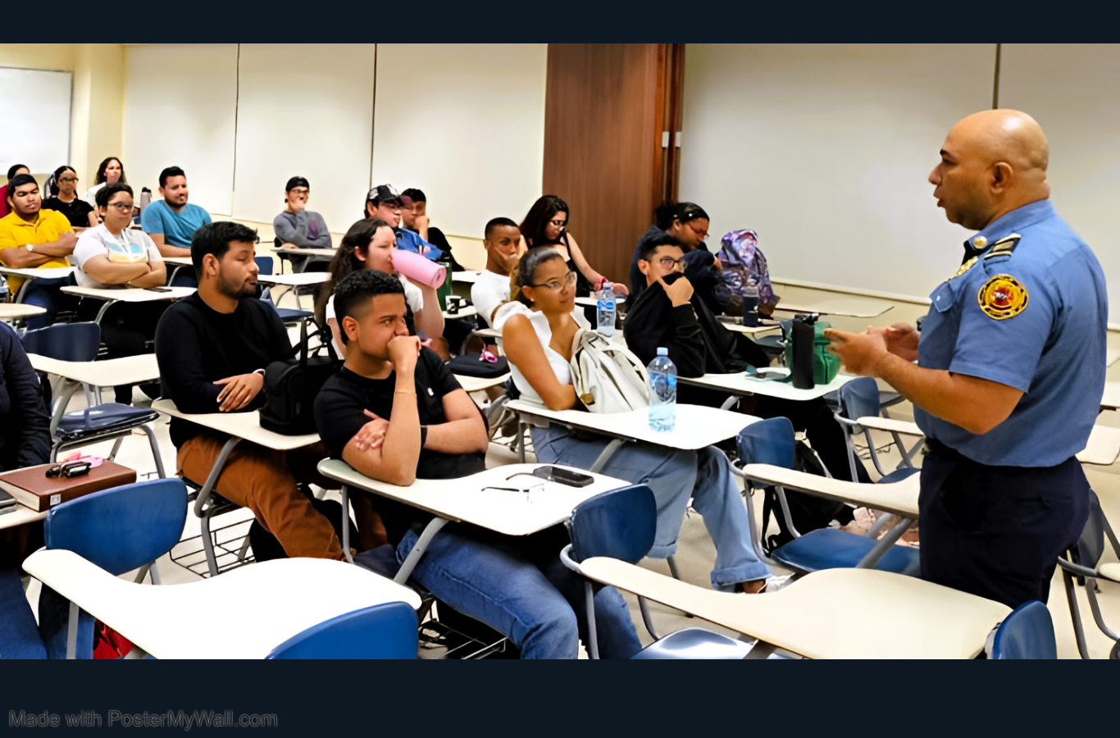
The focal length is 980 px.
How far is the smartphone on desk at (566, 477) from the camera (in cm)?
280.3
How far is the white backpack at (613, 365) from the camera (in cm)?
361.7
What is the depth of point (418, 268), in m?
4.504
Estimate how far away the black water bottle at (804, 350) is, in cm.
416.4
